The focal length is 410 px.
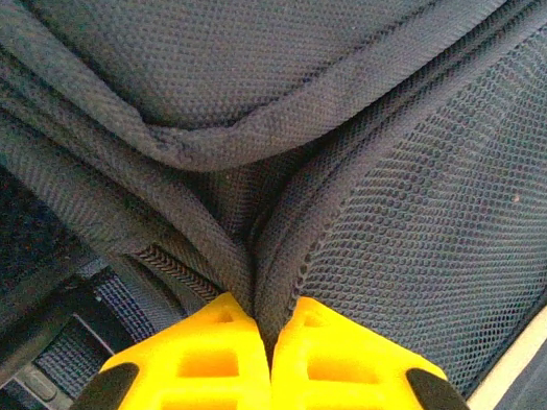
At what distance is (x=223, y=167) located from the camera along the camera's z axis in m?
0.077

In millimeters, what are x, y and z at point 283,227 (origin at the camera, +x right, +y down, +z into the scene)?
(2, 5, 87)

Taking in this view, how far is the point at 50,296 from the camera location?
0.101m

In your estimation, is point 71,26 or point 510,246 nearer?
point 71,26

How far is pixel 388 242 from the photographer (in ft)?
0.340

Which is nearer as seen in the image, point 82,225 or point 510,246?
point 82,225

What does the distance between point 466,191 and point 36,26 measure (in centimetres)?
10.8

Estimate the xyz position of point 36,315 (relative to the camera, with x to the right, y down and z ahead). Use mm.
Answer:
(-59, 27, 99)

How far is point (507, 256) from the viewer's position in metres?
0.132

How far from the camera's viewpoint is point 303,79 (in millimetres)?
82

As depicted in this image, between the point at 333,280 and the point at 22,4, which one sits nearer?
the point at 22,4

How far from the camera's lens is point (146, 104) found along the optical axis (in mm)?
69

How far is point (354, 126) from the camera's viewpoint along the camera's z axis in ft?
0.303

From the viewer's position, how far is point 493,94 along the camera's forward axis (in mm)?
110

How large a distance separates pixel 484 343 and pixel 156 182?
12.2cm

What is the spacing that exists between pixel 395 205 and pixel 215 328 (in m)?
0.054

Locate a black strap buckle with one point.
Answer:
[30,386]

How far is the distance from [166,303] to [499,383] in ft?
0.408
